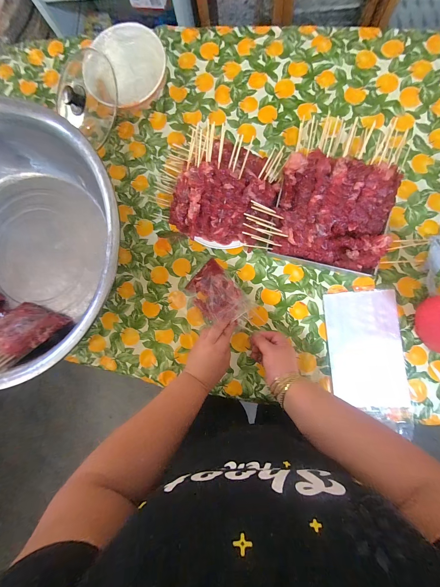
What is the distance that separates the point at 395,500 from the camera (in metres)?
0.29

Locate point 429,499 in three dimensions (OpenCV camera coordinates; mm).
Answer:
(227, 224, 263)

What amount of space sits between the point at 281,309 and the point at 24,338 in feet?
1.96

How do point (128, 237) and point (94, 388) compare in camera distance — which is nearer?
point (128, 237)

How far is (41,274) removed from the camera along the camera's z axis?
2.113ft

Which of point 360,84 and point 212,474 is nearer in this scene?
point 212,474

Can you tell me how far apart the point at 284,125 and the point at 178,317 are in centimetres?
54.0

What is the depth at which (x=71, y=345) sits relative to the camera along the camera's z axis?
47.8 cm

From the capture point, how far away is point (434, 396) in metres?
0.53

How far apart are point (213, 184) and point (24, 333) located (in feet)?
1.77

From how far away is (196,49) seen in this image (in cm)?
63.0

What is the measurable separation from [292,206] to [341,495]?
0.51 meters

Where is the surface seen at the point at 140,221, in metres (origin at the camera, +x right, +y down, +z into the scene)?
(-0.205, -0.186, 0.629)

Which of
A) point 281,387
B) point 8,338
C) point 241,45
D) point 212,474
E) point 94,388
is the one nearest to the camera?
point 212,474

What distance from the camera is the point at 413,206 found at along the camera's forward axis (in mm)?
547

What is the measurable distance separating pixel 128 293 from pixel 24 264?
299mm

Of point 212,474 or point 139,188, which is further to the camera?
point 139,188

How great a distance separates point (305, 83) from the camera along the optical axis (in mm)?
594

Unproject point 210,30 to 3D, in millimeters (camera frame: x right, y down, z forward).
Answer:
(-25, -679, 626)

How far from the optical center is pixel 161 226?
0.62 meters

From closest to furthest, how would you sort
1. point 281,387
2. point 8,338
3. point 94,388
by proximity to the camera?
point 281,387 < point 8,338 < point 94,388

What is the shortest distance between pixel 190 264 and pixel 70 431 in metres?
1.32

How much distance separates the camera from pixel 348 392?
21.65 inches
